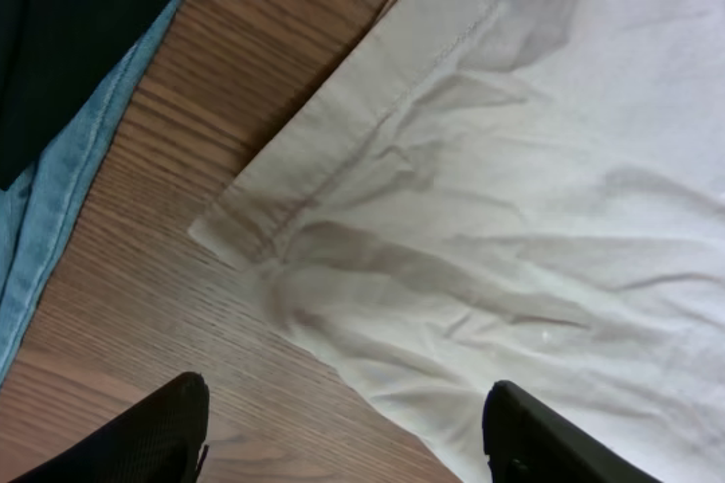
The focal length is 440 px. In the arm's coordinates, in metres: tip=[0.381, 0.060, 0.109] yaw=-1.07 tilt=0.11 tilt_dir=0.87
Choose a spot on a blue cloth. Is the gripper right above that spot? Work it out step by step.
Blue cloth: pixel (35, 208)
Spot straight below the gripper: (358, 229)
Offset right in the image: about -0.151 m
Offset up in the image: about 0.008 m
Image right, in the arm's axes = (cos(yaw), sin(yaw)) = (cos(-1.07), sin(-1.07)) = (0.480, -0.877)
Image up, in the arm's axes = (-sin(yaw), cos(yaw)) = (0.877, 0.480)
Move = offset right * image right + offset up * image up = -0.151 * (0.480, -0.877) + 0.008 * (0.877, 0.480) = (-0.065, 0.136) m
Target = tip + move = (0.381, 0.060) + (-0.065, 0.136) = (0.316, 0.196) m
Distance to move = sqrt((-0.065)^2 + 0.136^2) = 0.151 m
Lined up (within 0.02 m)? 0.151 >= 0.02, so no
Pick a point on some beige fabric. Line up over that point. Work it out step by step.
Beige fabric: pixel (496, 222)
Spot straight below the gripper: (358, 229)
Offset right in the image: about 0.063 m
Offset up in the image: about 0.005 m
Image right, in the arm's axes = (cos(yaw), sin(yaw)) = (cos(-1.07), sin(-1.07)) = (0.480, -0.877)
Image up, in the arm's axes = (-sin(yaw), cos(yaw)) = (0.877, 0.480)
Move = offset right * image right + offset up * image up = 0.063 * (0.480, -0.877) + 0.005 * (0.877, 0.480) = (0.035, -0.053) m
Target = tip + move = (0.381, 0.060) + (0.035, -0.053) = (0.416, 0.007) m
Distance to move = sqrt(0.035^2 + (-0.053)^2) = 0.064 m
Already lined up (within 0.02 m)? 0.064 >= 0.02, so no
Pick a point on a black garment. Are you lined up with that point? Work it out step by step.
Black garment: pixel (18, 55)
Spot straight below the gripper: (358, 229)
Offset right in the image: about -0.134 m
Offset up in the image: about 0.073 m
Image right, in the arm's axes = (cos(yaw), sin(yaw)) = (cos(-1.07), sin(-1.07)) = (0.480, -0.877)
Image up, in the arm's axes = (-sin(yaw), cos(yaw)) = (0.877, 0.480)
Move = offset right * image right + offset up * image up = -0.134 * (0.480, -0.877) + 0.073 * (0.877, 0.480) = (0.000, 0.153) m
Target = tip + move = (0.381, 0.060) + (0.000, 0.153) = (0.381, 0.213) m
Distance to move = sqrt(0.000^2 + 0.153^2) = 0.153 m
Lined up (within 0.02 m)? 0.153 >= 0.02, so no
